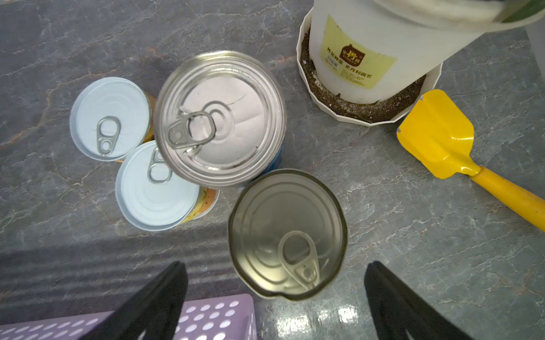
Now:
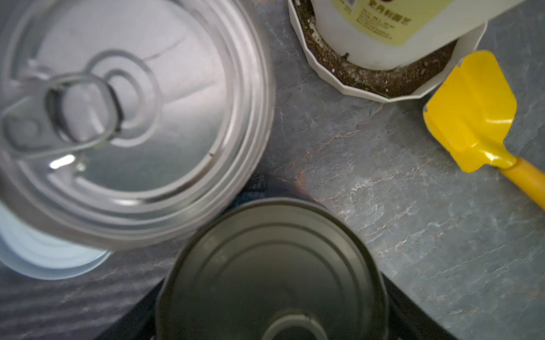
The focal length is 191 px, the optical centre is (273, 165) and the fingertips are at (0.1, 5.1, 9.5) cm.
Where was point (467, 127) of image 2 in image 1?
[437, 143]
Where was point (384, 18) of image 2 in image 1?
[356, 74]
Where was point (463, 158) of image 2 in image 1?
[436, 167]
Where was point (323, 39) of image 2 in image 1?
[323, 84]
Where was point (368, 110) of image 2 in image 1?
[358, 132]
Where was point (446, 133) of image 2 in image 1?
[419, 148]
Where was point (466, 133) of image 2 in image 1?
[437, 148]
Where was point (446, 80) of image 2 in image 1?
[412, 109]
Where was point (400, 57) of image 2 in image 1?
[375, 96]
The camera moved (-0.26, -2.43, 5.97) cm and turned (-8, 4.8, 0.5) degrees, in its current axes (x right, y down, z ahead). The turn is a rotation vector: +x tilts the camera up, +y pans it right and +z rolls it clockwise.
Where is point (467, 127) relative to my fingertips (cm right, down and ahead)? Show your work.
In image 1: (437, 143)
Lens distortion: small
Corrected for the turn = (437, 143) rotated by (8, -4.8, -0.5) degrees = (414, 116)
Shift in x = 414 - 467 = -53 px
Pixels from centre = 414 - 273 = 141 px
Depth = (focal length * move right - pixels from centre * move ahead) / shift = (191 * (-0.26) - 141 * 5.97) / (-53) = (-49.66 - 841.77) / (-53) = -891.43 / (-53) = 16.8 cm
Right of the camera ≈ 17.0 cm
Down from the camera ≈ -3.1 cm
From the fingertips = (right, down, depth) - fingertips = (17.0, -3.1, 16.8) - (0.1, 5.1, 9.5) = (16.9, -8.2, 7.3) cm
Is that point where the fingertips would close? no
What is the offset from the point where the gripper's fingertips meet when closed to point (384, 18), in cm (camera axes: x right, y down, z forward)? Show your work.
In image 1: (356, 74)
Lens distortion: small
Corrected for the turn = (356, 74) rotated by (8, -4.8, -0.5) degrees = (342, 42)
Shift in x = 342 - 384 = -42 px
Pixels from centre = 342 - 273 = 69 px
Depth = (focal length * move right - pixels from centre * move ahead) / shift = (191 * (-0.26) - 69 * 5.97) / (-42) = (-49.66 - 411.93) / (-42) = -461.59 / (-42) = 11.0 cm
Right of the camera ≈ 6.4 cm
Down from the camera ≈ -7.9 cm
From the fingertips = (right, down, depth) - fingertips = (6.4, -7.9, 11.0) - (0.1, 5.1, 9.5) = (6.3, -13.0, 1.5) cm
Is that point where the fingertips would close? no
